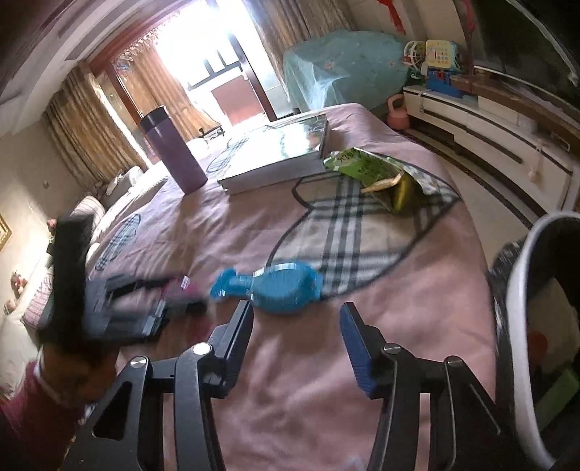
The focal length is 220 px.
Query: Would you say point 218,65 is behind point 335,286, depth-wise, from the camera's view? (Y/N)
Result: Y
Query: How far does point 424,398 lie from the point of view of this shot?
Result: Maybe 8.7 centimetres.
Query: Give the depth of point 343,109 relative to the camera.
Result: About 40.9 centimetres.
